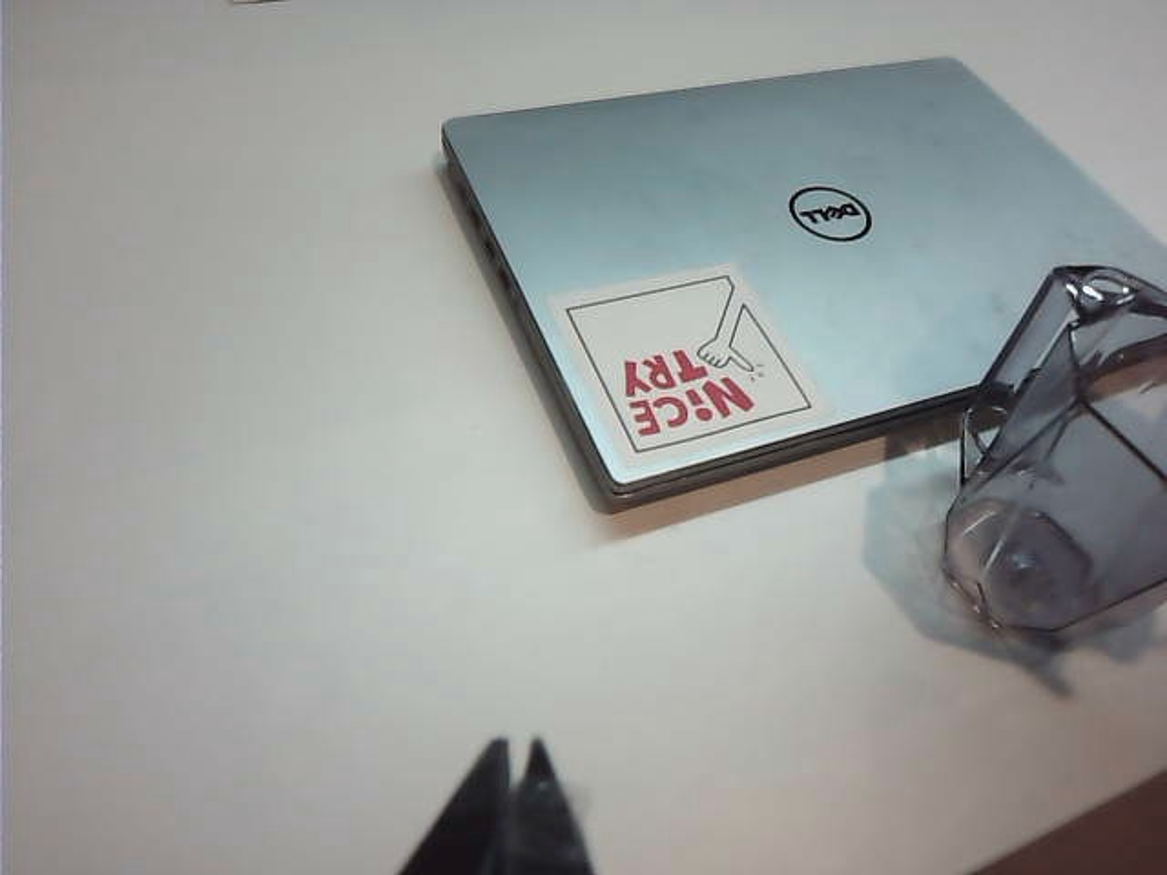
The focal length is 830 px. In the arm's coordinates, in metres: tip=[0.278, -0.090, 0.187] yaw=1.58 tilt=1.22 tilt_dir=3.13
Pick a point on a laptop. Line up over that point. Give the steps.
Laptop: pixel (766, 219)
Where the gripper would land: below the picture
Offset right in the picture ≈ 0.093 m
Offset up in the picture ≈ 0.304 m
Picture right, in the arm's axes = (cos(yaw), sin(yaw)) = (cos(1.58), sin(1.58)) = (-0.009, 1.000)
Picture up, in the arm's axes = (-sin(yaw), cos(yaw)) = (-1.000, -0.009)
Move = offset right × picture right + offset up × picture up = 0.093 × (-0.009, 1.000) + 0.304 × (-1.000, -0.009) = (-0.305, 0.090) m
New position = tip + move = (0.278, -0.090) + (-0.305, 0.090) = (-0.027, 0.000) m
Length of the move = √((-0.305)² + 0.090²) = 0.318 m
Lined up before the move (within 0.02 m)? 0.318 ≥ 0.02, so no
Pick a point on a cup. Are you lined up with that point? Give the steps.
Cup: pixel (1058, 474)
Where the gripper would land: below the picture
Offset right in the picture ≈ 0.155 m
Offset up in the picture ≈ 0.129 m
Picture right, in the arm's axes = (cos(yaw), sin(yaw)) = (cos(1.58), sin(1.58)) = (-0.009, 1.000)
Picture up, in the arm's axes = (-sin(yaw), cos(yaw)) = (-1.000, -0.009)
Move = offset right × picture right + offset up × picture up = 0.155 × (-0.009, 1.000) + 0.129 × (-1.000, -0.009) = (-0.130, 0.154) m
New position = tip + move = (0.278, -0.090) + (-0.130, 0.154) = (0.148, 0.064) m
Length of the move = √((-0.130)² + 0.154²) = 0.202 m
Lined up (within 0.02 m)? 0.202 ≥ 0.02, so no
